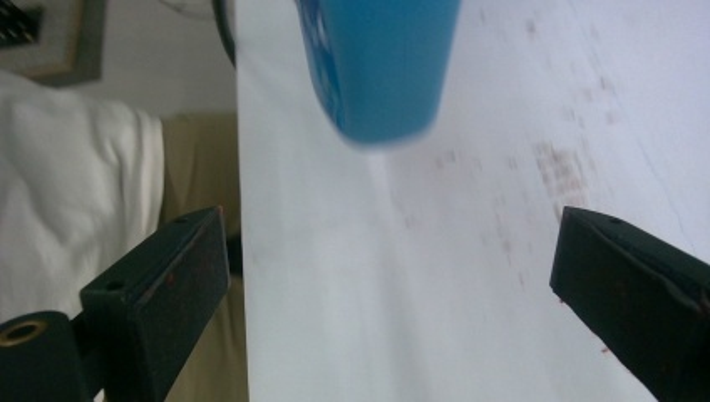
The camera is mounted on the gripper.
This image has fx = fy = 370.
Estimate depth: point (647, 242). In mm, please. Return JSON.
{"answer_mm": 73}
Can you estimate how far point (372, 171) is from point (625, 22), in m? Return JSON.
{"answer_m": 0.250}
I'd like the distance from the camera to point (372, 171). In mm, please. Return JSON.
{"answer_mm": 276}
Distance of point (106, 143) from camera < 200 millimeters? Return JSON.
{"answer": false}
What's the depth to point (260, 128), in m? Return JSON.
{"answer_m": 0.298}
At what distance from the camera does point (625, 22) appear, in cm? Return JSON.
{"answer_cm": 30.3}
